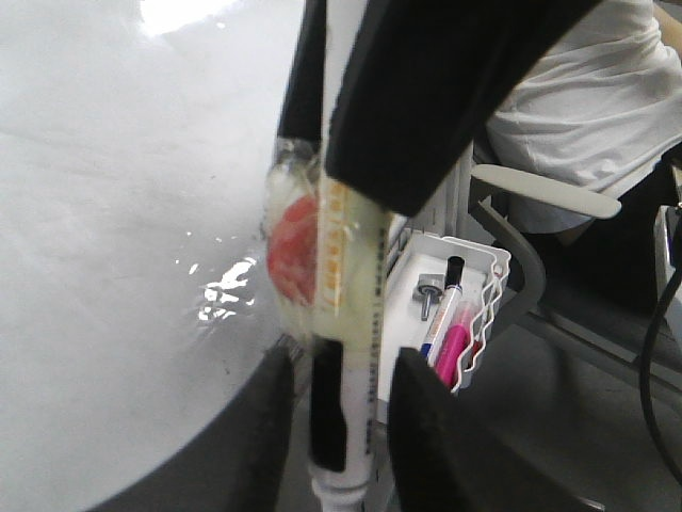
Input: Quick check: how far is the spot at x=508, y=185 from the spot at x=191, y=218 in inches? A rough figure will do. Digits only.
Output: 26
Input: Guess how far the spot at x=440, y=411 is from the lens. (Unit: inches) A rough figure will do. Digits only.
Output: 3
Input: how much deeper in the frame is the spot at x=508, y=185 than the spot at x=191, y=218
(Unit: inches) A rough figure will do. Digits only.
Output: 23
Input: The spot at x=259, y=109: more than 5 inches from the lens or not? Return a boolean.
Output: True
Input: how far away is the spot at x=188, y=204 from the camera in this shot
(Unit: inches) A rough figure will do. Digits only.
Output: 9
Input: Which one's further back, the spot at x=135, y=196 or the spot at x=325, y=294?
Output: spot at x=135, y=196
